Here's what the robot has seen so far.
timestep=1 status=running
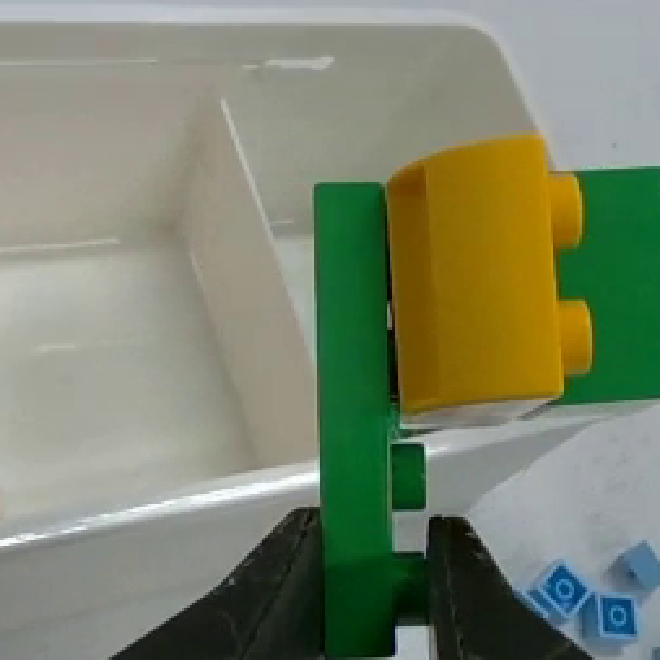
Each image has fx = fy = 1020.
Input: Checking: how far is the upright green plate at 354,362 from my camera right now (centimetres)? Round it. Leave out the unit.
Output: 13
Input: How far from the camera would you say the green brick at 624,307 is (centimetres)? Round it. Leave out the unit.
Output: 13
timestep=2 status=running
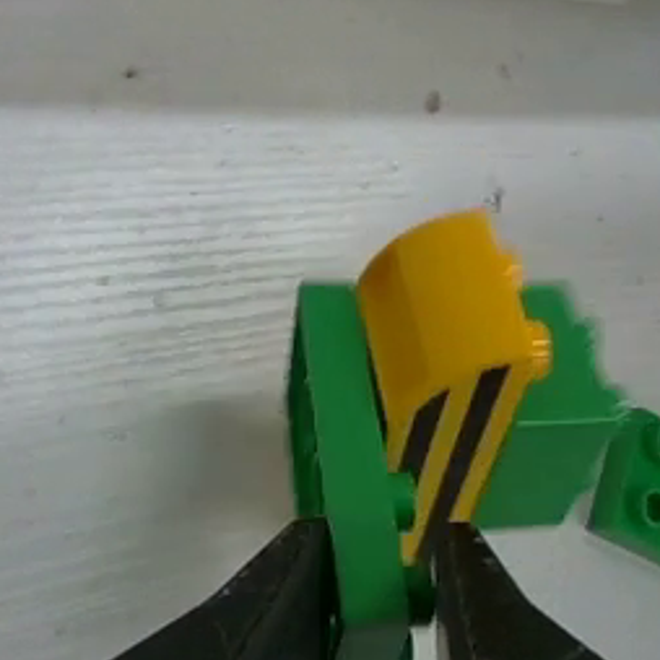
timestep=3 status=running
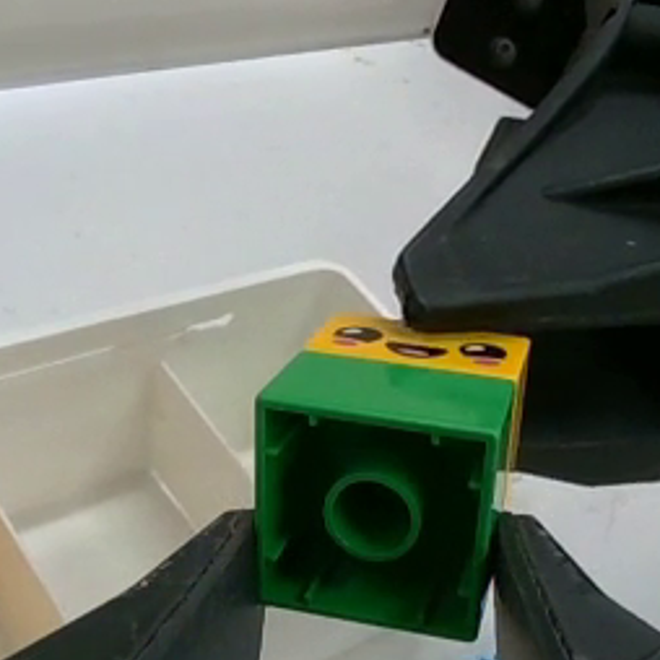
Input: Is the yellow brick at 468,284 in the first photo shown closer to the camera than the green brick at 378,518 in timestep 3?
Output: Yes
